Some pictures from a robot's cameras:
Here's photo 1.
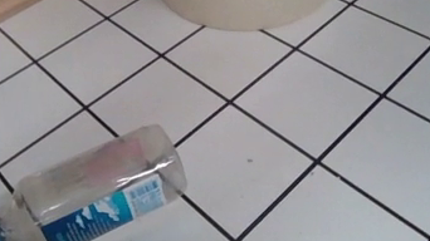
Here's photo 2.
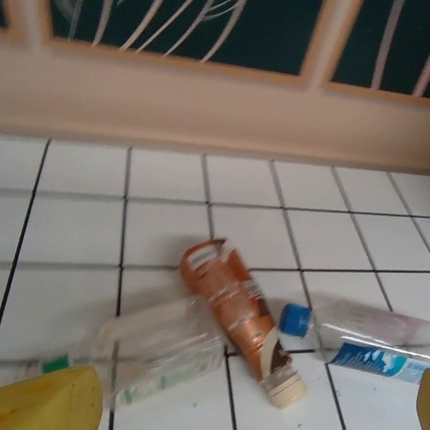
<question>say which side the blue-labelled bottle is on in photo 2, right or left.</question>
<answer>right</answer>
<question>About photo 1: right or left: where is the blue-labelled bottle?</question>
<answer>left</answer>
